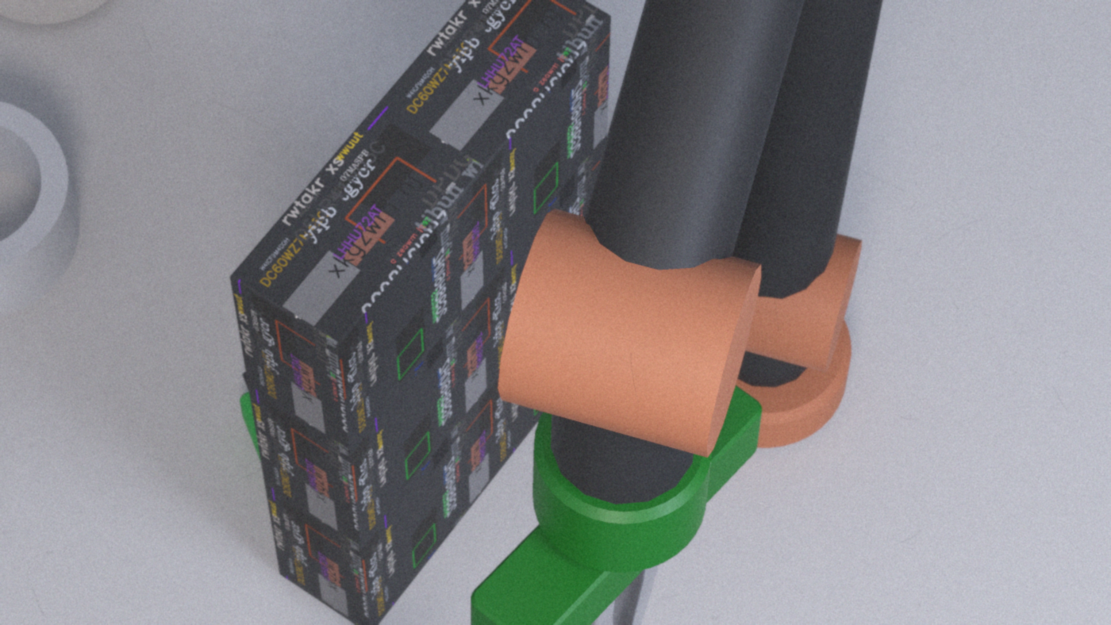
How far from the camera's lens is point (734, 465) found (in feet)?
4.034

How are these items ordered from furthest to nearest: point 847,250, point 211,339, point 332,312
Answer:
point 211,339 > point 847,250 > point 332,312

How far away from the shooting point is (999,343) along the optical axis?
5.568ft

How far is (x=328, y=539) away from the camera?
1.548 meters

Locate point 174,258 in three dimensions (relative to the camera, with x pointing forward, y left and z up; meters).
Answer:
(1.717, 0.194, 0.027)

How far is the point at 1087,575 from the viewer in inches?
64.46

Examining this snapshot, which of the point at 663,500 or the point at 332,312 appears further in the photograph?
the point at 332,312

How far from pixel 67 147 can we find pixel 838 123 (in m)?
0.463

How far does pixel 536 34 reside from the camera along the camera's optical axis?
1422mm

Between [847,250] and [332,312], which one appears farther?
[847,250]

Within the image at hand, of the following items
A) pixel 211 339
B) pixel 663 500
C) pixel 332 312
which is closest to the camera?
pixel 663 500

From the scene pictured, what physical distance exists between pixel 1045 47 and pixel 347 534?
0.498 meters

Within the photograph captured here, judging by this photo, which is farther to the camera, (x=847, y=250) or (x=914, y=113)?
(x=914, y=113)

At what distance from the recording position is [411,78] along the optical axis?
1412mm

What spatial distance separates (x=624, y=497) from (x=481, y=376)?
0.407 meters

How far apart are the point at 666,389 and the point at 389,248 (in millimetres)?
321

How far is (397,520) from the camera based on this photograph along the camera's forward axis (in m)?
1.557

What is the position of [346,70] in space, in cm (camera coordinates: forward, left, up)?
(177.1, 11.0, 12.7)

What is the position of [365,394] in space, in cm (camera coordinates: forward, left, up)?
(141.7, 8.0, -3.5)

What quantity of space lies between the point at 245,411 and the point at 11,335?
0.446 ft

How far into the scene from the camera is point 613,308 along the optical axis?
3.523 ft

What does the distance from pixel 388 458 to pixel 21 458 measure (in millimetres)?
256

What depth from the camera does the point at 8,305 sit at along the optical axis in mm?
1695
